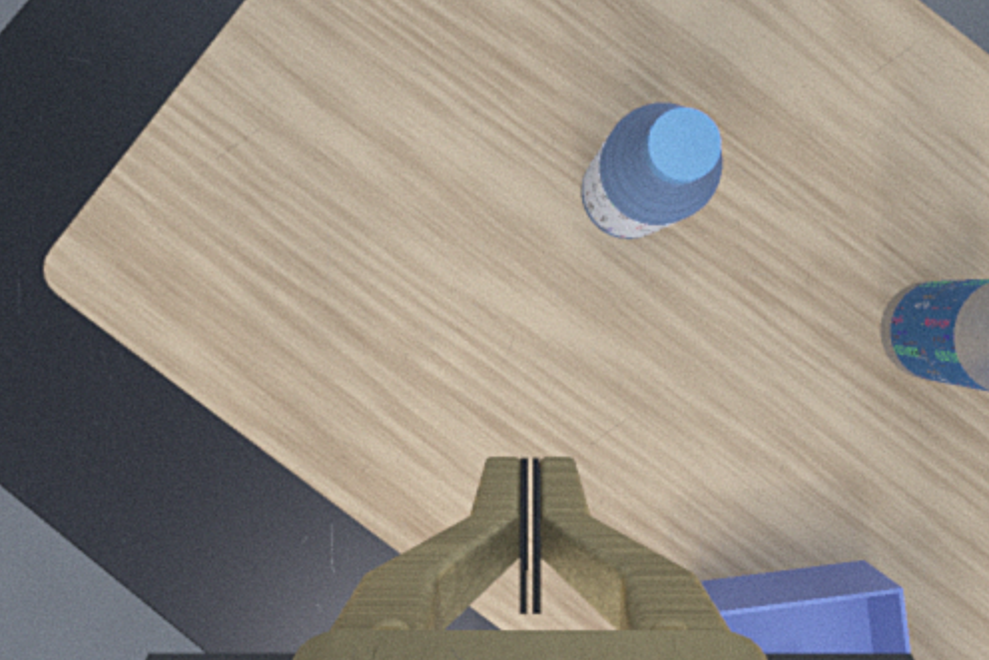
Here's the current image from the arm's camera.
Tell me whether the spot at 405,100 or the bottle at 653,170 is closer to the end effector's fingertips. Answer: The bottle at 653,170
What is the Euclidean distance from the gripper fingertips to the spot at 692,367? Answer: 42.1 centimetres
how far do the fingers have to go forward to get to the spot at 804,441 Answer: 35.1 centimetres
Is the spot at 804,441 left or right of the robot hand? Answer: Right
